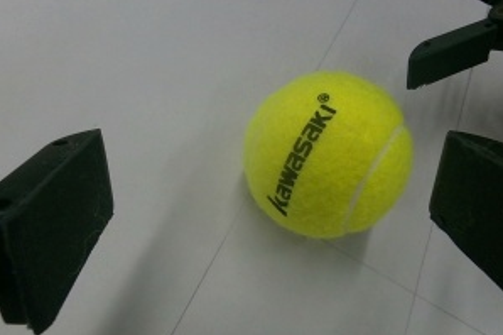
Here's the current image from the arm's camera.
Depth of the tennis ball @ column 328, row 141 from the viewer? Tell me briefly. The tennis ball @ column 328, row 141 sits 12.2 centimetres from the camera.
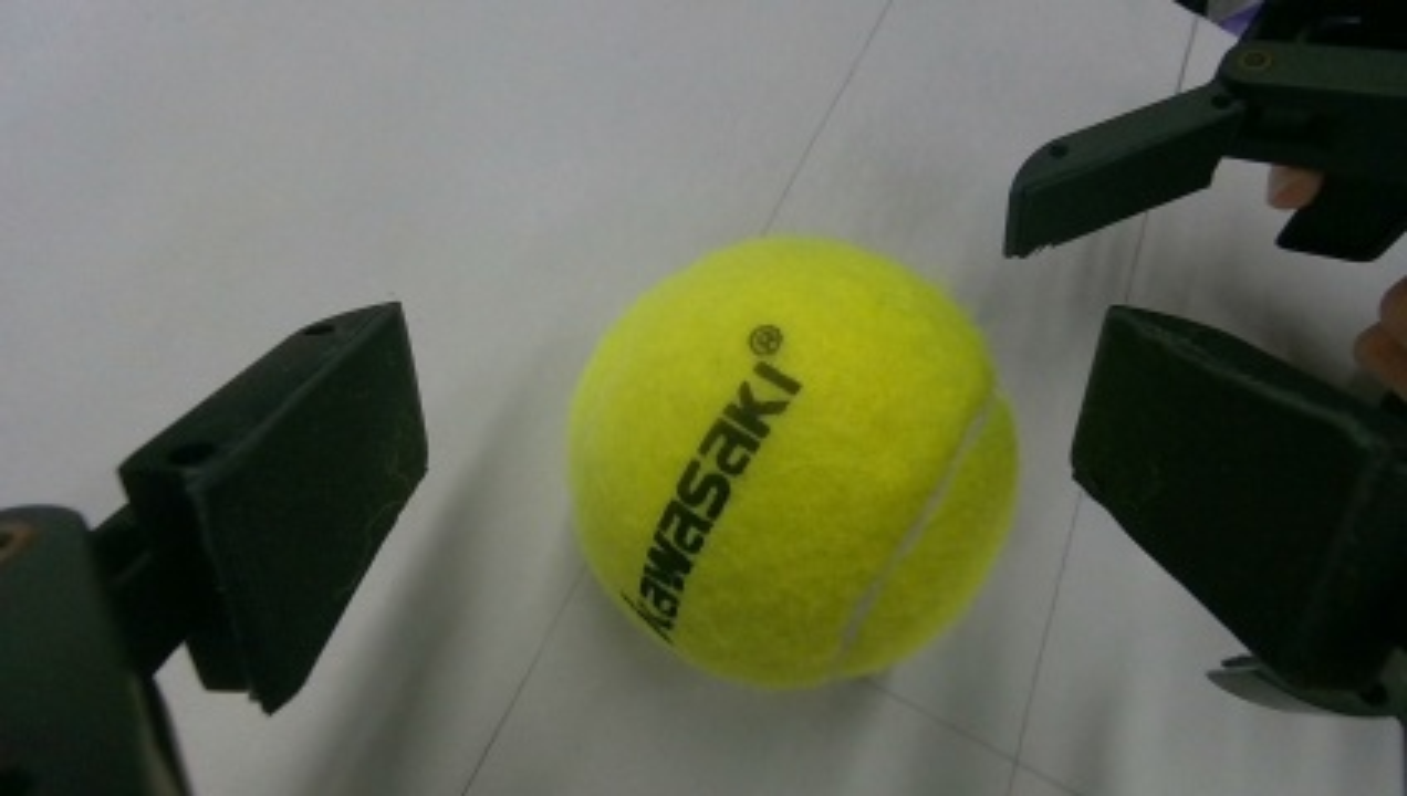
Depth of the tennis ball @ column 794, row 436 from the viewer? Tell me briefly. The tennis ball @ column 794, row 436 sits 8.2 centimetres from the camera.
